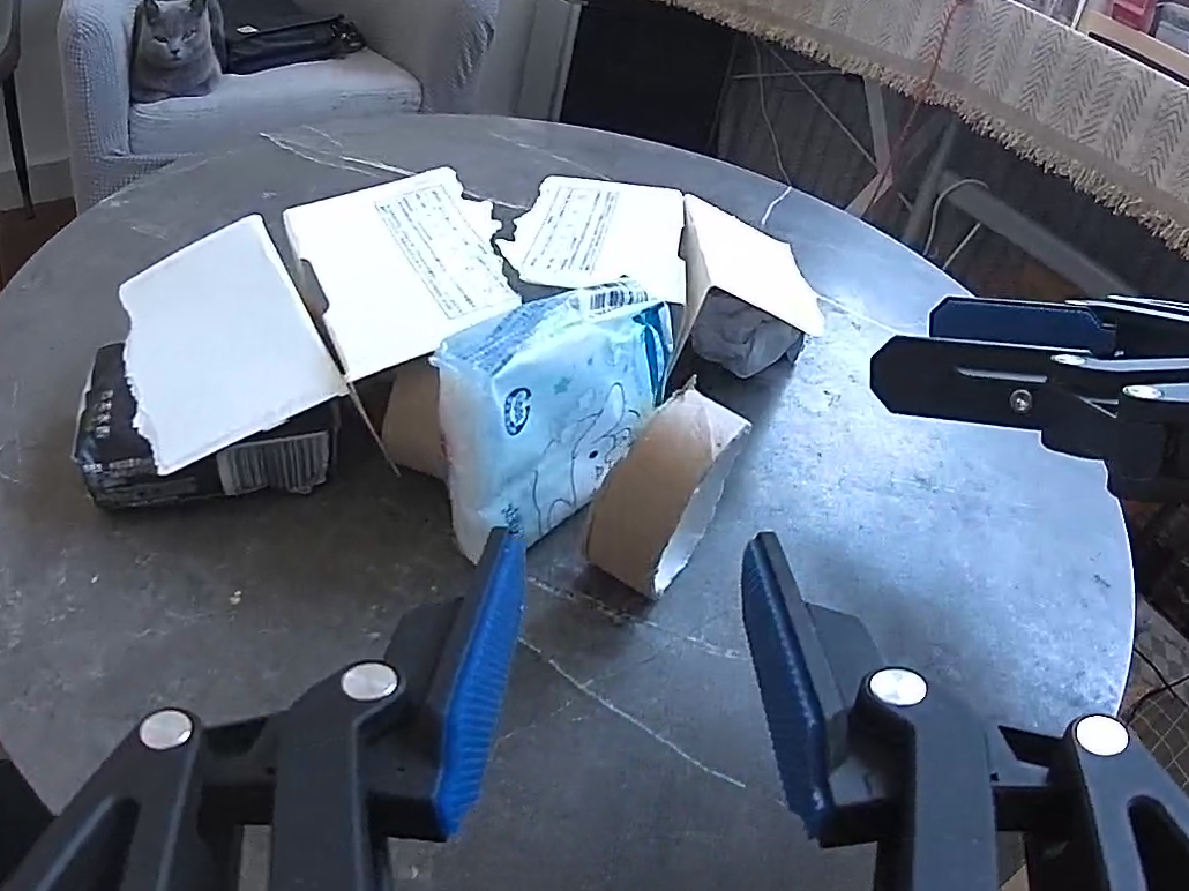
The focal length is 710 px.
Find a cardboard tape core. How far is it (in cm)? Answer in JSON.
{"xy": [666, 488], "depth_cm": 14.9}
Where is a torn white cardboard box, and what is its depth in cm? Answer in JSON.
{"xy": [397, 282], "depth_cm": 17.8}
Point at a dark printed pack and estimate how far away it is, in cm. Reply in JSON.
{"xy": [200, 466], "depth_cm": 14.9}
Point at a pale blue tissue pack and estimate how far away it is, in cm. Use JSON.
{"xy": [551, 401], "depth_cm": 15.9}
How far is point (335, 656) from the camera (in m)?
0.14
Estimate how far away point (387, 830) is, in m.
0.06
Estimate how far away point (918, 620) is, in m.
0.18
